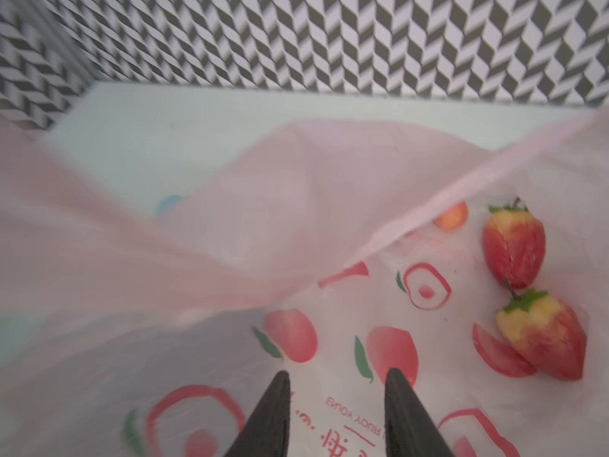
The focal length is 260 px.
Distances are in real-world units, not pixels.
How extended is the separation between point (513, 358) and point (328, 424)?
6.59 inches

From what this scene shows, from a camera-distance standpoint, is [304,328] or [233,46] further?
[233,46]

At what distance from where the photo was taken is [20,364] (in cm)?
29.1

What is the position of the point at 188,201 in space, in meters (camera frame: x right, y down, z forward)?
(-0.162, -0.035, 0.369)

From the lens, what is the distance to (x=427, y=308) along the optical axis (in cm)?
24.6

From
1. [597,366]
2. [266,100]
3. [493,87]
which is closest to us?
[597,366]

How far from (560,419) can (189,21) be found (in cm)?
63.6

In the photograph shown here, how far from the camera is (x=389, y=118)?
394 mm

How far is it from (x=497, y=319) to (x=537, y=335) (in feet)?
0.105

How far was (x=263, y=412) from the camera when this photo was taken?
7.0 cm

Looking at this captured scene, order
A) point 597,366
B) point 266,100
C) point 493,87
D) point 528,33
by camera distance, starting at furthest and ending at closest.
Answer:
point 266,100, point 493,87, point 528,33, point 597,366

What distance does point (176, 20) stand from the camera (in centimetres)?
42.8

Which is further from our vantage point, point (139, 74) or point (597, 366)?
point (139, 74)

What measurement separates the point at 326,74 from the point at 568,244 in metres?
0.388

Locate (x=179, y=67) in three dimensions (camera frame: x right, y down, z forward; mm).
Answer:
(-233, -282, 494)

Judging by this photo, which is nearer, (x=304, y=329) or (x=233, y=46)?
(x=304, y=329)

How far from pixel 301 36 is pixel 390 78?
150mm

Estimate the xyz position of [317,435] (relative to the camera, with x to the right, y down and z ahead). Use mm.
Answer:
(11, 162, 213)

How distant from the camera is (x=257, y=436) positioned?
6.3 centimetres

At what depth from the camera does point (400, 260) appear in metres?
0.273

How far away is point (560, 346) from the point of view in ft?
0.619

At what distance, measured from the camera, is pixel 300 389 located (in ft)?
0.762

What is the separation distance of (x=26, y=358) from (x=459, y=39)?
0.637 metres
